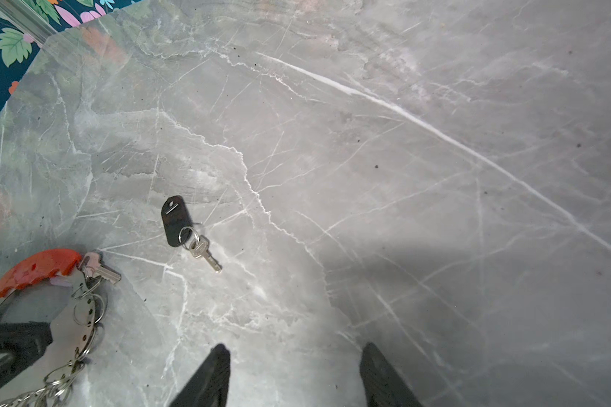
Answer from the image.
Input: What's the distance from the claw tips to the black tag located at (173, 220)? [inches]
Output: 6.1
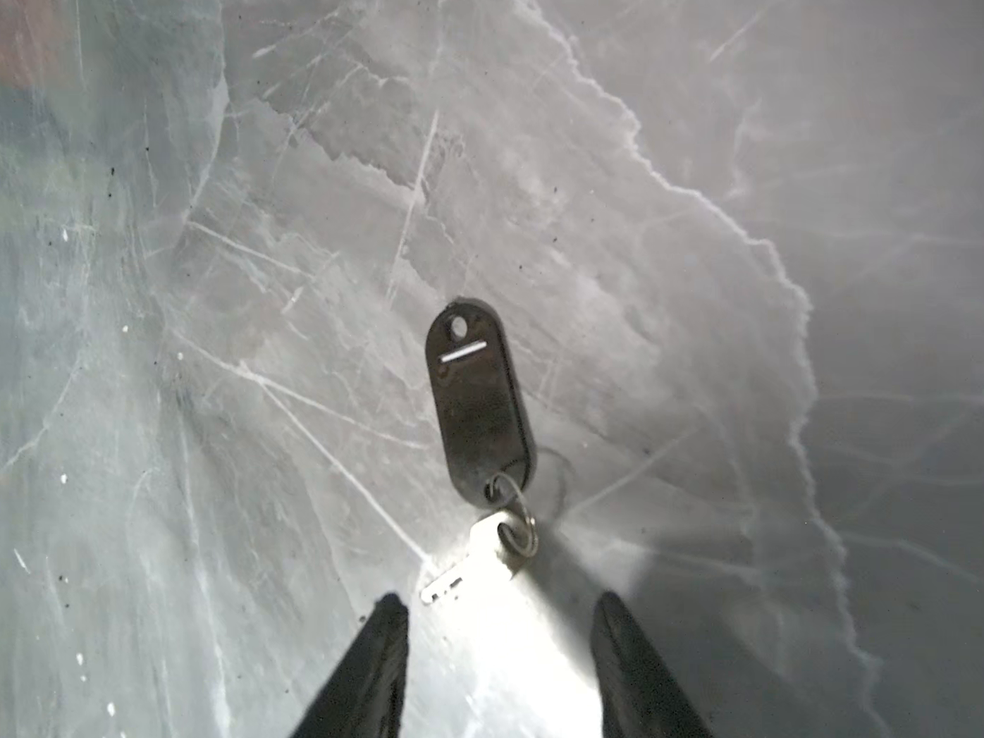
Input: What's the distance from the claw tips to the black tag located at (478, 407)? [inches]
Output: 1.7
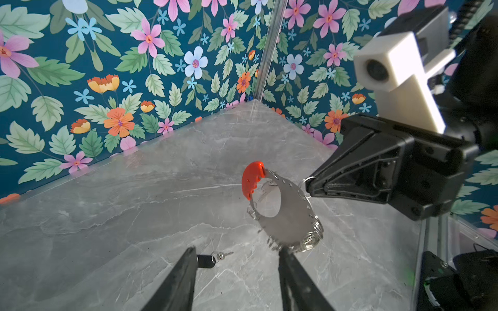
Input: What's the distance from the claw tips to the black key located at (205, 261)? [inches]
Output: 11.9
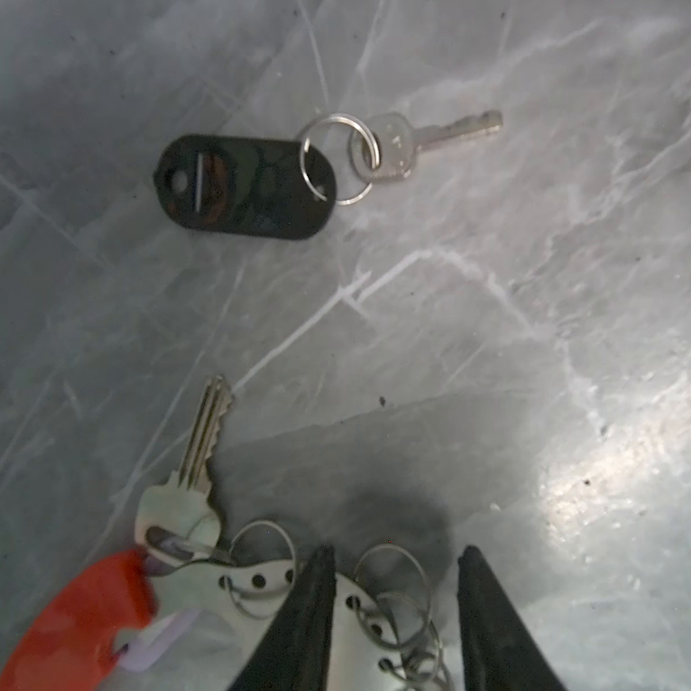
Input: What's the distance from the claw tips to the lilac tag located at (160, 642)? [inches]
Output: 3.3
